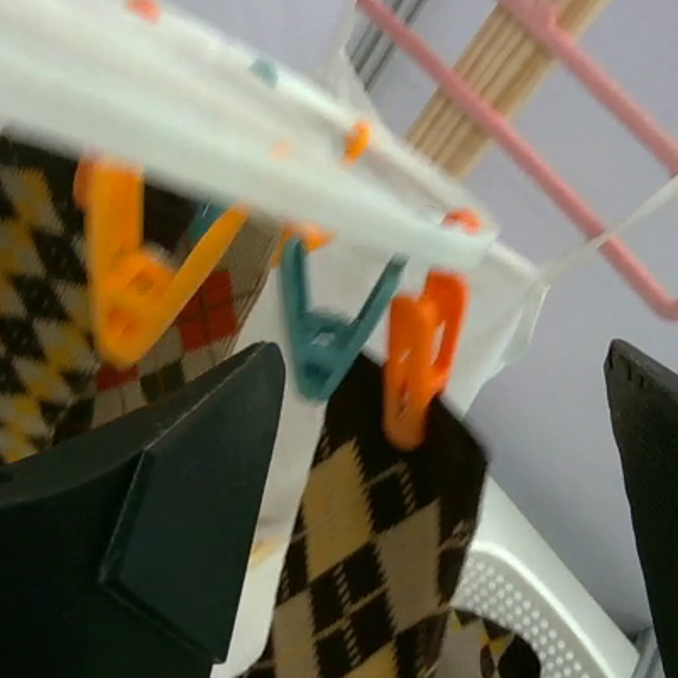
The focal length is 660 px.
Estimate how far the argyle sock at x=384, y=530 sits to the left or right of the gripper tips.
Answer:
left by 1.6 centimetres
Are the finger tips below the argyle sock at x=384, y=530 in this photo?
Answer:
no
